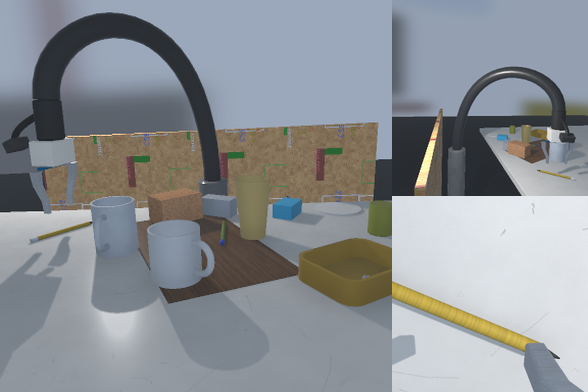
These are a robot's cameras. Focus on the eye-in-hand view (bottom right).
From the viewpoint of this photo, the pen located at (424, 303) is 179 mm away.
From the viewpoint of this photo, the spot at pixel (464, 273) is 184 mm away.
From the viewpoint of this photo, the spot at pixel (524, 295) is 194 mm away.
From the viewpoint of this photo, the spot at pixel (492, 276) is 187 mm away.
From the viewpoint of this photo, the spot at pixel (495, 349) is 206 mm away.
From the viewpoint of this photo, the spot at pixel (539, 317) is 201 mm away.
